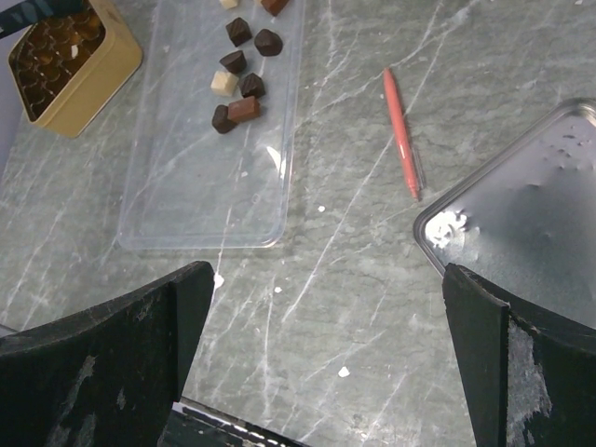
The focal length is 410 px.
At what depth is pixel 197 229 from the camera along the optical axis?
49.5 centimetres

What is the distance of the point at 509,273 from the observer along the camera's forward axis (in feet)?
1.032

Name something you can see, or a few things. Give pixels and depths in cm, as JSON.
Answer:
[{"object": "orange-red stick", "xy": [400, 130], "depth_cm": 38.0}, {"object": "metal tray", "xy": [592, 224], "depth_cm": 29.1}]

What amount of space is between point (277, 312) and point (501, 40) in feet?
1.121

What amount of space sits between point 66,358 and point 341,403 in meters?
0.330

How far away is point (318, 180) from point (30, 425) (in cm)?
37.0

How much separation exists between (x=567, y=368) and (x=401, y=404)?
1.009ft

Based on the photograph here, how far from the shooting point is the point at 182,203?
0.515m

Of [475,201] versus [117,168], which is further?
[117,168]

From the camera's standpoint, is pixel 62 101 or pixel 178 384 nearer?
pixel 178 384

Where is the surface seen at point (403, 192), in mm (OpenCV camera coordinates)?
(101, -30, 375)

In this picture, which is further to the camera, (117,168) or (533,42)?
(117,168)

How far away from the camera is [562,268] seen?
296mm

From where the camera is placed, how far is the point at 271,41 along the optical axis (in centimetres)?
47.9

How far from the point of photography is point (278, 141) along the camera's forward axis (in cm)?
46.1

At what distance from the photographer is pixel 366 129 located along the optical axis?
1.339 feet

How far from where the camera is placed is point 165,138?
1.823 feet

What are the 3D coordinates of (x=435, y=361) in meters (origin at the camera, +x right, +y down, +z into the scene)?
(0.116, 0.117, 0.331)
